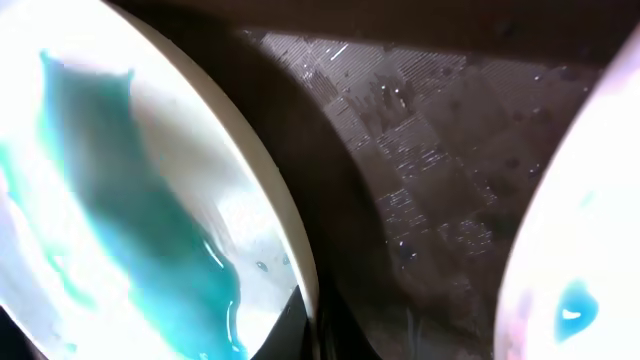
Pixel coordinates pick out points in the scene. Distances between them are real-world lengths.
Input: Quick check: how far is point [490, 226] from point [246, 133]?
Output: Roughly 62 millimetres in a straight line.
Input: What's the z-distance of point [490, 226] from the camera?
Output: Its depth is about 71 millimetres.
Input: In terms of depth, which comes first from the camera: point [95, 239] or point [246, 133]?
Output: Point [246, 133] is closer to the camera.
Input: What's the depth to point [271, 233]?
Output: Roughly 91 millimetres from the viewpoint.
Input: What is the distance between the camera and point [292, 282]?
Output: 95 millimetres, roughly.
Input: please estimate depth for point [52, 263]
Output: The depth is 154 millimetres.
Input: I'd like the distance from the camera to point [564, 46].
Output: Point [564, 46] sits about 55 millimetres away.
